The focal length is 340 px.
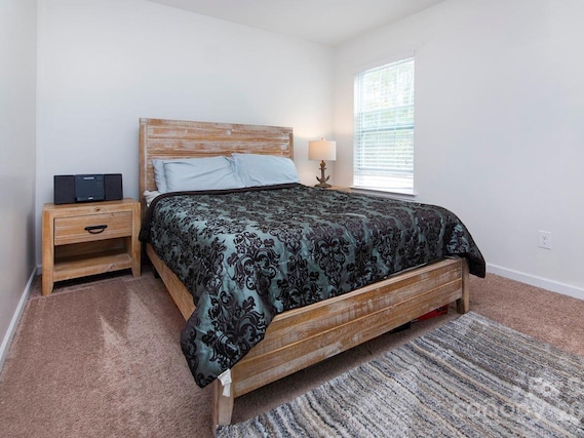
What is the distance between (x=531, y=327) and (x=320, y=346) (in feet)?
4.30

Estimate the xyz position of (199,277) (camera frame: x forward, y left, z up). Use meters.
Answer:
(1.40, 0.37, -0.24)

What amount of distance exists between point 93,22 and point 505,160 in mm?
3456

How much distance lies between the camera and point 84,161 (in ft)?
9.49

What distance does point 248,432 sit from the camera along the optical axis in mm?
1196

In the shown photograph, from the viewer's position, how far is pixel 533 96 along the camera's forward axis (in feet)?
7.82

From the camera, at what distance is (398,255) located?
5.63 feet

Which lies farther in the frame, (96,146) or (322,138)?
(322,138)

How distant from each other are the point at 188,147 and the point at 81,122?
836 mm

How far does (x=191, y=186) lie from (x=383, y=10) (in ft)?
7.77

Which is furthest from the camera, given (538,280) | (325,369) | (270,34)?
(270,34)

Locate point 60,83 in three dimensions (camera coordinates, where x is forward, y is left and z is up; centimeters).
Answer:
(274, 180, 106)

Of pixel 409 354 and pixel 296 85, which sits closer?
pixel 409 354

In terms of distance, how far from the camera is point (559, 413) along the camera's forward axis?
123 cm

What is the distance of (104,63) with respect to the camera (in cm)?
289

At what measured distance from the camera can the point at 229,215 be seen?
178cm

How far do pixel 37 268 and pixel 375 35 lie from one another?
150 inches

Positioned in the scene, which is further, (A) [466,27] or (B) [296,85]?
(B) [296,85]

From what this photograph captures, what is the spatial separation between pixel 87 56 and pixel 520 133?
3435 millimetres

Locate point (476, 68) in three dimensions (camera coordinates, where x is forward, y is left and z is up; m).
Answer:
(2.72, -1.51, 1.23)

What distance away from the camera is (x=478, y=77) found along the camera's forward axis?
2711 millimetres

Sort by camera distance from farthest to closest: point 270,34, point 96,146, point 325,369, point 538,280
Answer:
1. point 270,34
2. point 96,146
3. point 538,280
4. point 325,369

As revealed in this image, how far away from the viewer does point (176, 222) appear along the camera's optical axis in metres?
1.92
